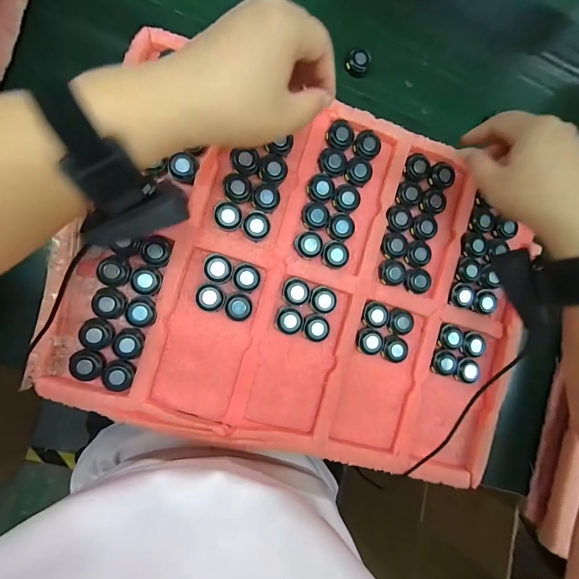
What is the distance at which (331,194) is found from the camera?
331mm

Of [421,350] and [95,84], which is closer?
[95,84]

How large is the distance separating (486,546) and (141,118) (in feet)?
2.80

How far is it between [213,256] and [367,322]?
0.18 meters

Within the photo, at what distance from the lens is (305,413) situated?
1.104ft

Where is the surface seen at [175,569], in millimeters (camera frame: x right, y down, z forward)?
(-70, 171, 185)

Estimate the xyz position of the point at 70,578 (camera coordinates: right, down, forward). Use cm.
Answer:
(-11.3, 14.9, 15.7)

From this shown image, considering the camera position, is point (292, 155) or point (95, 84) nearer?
point (95, 84)

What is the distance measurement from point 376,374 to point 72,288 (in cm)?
32.9

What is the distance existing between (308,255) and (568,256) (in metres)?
0.21

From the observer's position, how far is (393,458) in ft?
1.13

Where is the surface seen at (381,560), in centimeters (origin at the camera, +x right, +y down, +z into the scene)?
(23.0, 67.7, 75.8)

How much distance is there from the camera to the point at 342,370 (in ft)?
1.10

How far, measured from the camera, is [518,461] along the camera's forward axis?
0.40 meters

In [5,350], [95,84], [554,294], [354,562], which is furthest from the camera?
[5,350]

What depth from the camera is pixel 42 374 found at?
287 millimetres

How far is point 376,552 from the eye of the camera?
773mm

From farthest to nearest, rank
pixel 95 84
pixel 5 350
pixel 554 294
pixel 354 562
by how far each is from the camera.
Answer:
1. pixel 5 350
2. pixel 554 294
3. pixel 354 562
4. pixel 95 84

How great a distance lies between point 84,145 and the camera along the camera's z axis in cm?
15.2

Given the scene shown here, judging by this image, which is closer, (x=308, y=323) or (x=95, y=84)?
(x=95, y=84)

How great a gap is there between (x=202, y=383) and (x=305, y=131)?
0.963 feet

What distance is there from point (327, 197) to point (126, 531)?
0.32m

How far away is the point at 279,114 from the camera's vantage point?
0.636ft
